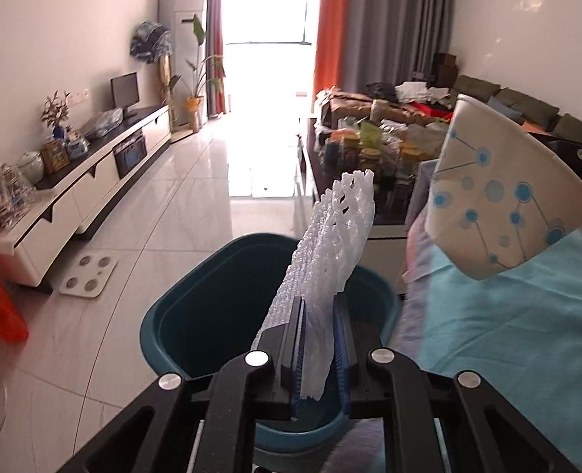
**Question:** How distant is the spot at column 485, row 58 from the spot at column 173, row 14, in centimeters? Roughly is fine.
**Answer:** ~340 centimetres

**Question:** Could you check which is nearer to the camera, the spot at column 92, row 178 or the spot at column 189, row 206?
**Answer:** the spot at column 92, row 178

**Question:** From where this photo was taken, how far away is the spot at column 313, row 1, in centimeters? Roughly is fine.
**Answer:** ~254 centimetres

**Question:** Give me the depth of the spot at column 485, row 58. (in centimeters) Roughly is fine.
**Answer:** ~204 centimetres

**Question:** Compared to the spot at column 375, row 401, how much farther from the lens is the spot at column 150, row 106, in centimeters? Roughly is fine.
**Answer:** ~231 centimetres

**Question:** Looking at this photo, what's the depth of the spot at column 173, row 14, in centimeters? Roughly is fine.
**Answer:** ~206 centimetres

